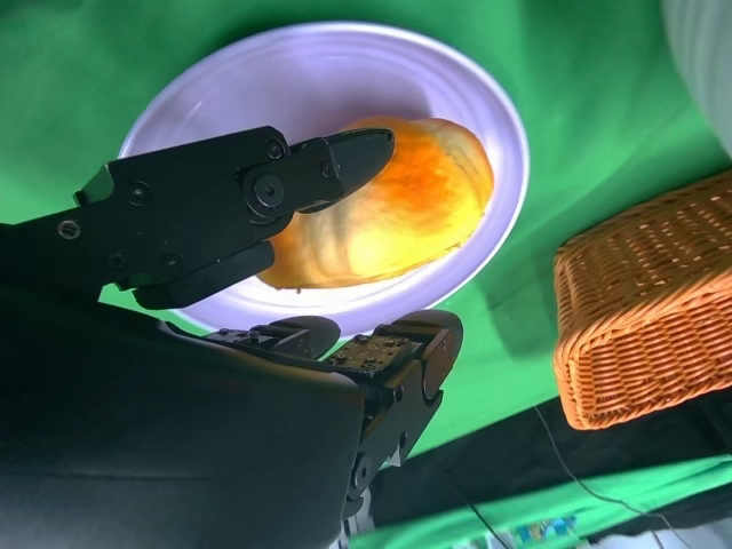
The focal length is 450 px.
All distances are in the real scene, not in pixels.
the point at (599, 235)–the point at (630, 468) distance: 0.587m
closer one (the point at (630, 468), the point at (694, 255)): The point at (694, 255)
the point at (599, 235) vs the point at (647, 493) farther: The point at (647, 493)
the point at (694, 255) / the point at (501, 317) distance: 0.139m
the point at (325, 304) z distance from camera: 0.278m
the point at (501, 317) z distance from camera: 0.346m
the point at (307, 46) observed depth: 0.161m
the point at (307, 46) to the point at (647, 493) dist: 0.865m
